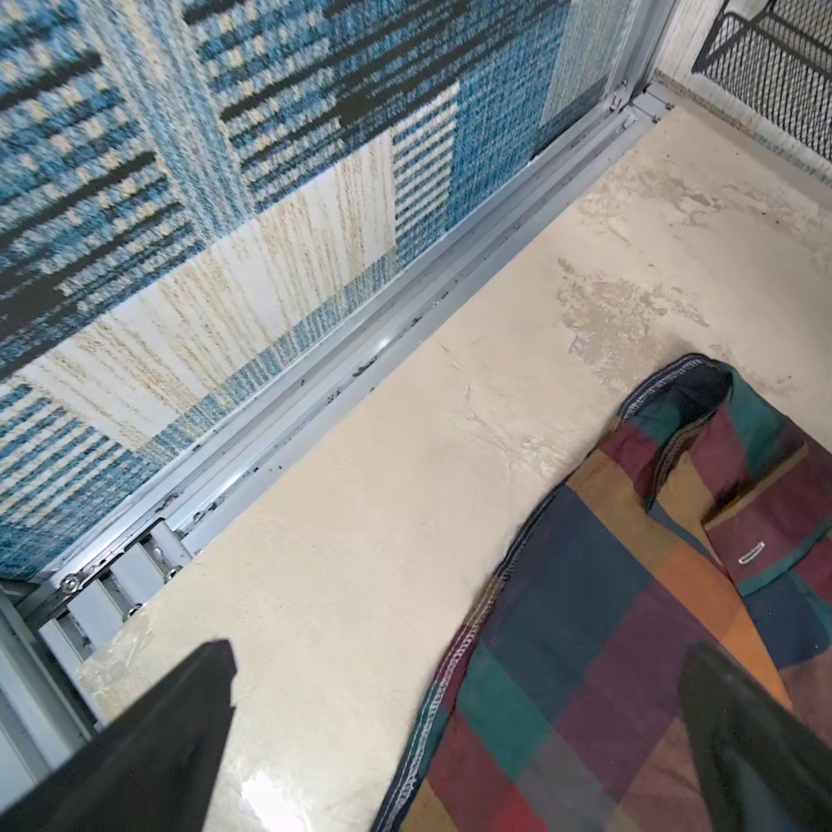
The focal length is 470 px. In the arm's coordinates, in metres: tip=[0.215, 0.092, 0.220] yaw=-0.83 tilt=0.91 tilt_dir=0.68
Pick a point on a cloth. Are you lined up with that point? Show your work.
Cloth: pixel (711, 532)
Where the gripper would land if it went straight down: (423, 648)
Error right in the picture ≈ 0.186 m
Error up in the picture ≈ 0.063 m
Picture right, in the arm's axes = (cos(yaw), sin(yaw)) = (cos(-0.83), sin(-0.83)) = (0.675, -0.738)
Picture up, in the arm's axes = (-sin(yaw), cos(yaw)) = (0.738, 0.675)
Move = error right × picture right + error up × picture up = 0.186 × (0.675, -0.738) + 0.063 × (0.738, 0.675) = (0.172, -0.095) m
New position = tip + move = (0.215, 0.092) + (0.172, -0.095) = (0.387, -0.003) m
Distance to move = √(0.172² + (-0.095)²) = 0.196 m
Lined up (within 0.02 m)? 0.196 ≥ 0.02, so no
